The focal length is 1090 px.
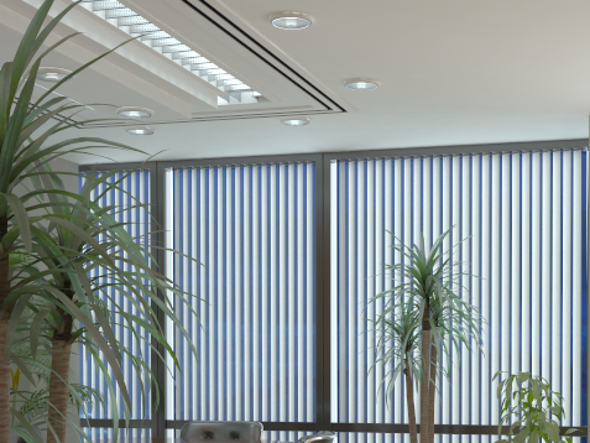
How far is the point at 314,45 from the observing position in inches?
243

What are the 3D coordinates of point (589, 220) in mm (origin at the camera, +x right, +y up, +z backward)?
(2085, 9, -7692)

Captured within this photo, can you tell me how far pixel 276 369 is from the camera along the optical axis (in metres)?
9.37

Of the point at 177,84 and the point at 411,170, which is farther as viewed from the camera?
the point at 411,170

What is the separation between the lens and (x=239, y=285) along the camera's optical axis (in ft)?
31.2

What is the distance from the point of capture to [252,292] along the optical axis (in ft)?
31.3

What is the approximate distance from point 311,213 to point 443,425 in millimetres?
2120

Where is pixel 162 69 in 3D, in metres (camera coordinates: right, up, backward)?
(-0.76, 0.86, -6.55)

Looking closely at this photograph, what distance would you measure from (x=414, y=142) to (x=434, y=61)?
7.91 ft

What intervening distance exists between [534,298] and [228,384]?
9.03 ft

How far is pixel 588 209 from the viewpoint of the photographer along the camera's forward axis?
8.53 metres

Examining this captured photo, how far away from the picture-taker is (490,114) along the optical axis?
25.6 ft

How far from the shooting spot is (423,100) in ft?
24.4

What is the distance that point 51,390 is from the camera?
2.33 metres

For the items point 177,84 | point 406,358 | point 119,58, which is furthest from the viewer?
point 406,358

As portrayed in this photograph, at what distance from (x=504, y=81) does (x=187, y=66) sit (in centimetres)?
194

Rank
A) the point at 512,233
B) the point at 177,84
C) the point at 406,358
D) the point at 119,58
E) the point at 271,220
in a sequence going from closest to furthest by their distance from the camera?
the point at 119,58
the point at 177,84
the point at 406,358
the point at 512,233
the point at 271,220

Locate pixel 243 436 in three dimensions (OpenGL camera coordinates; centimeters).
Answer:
(-38, -156, -789)

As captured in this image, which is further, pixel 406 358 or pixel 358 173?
pixel 358 173

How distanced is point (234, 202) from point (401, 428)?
2472mm

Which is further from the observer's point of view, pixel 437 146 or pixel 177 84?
pixel 437 146

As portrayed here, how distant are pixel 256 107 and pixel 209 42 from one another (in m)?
1.53

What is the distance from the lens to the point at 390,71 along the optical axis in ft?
21.9
